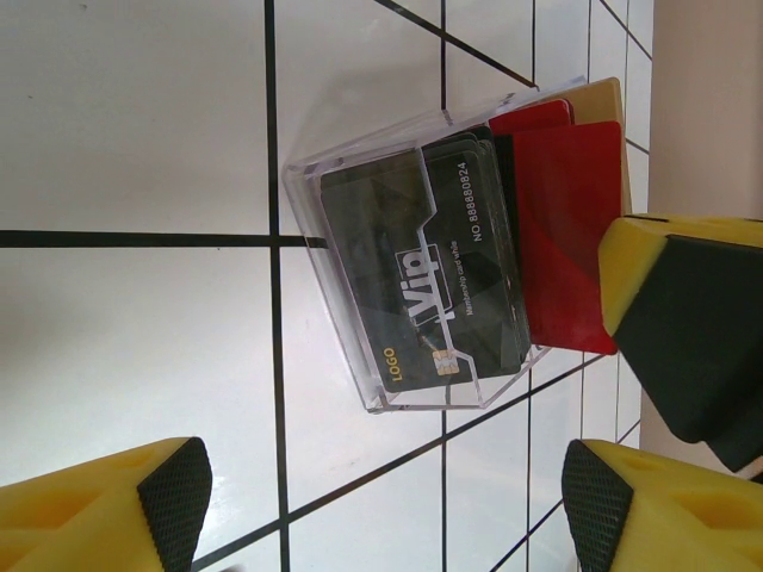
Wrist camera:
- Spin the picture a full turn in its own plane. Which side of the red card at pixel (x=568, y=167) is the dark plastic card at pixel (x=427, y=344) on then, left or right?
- left
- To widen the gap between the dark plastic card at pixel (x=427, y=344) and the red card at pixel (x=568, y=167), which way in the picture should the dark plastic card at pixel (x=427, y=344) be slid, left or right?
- left
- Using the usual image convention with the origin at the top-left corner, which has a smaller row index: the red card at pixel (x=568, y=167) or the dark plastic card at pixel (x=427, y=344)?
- the red card
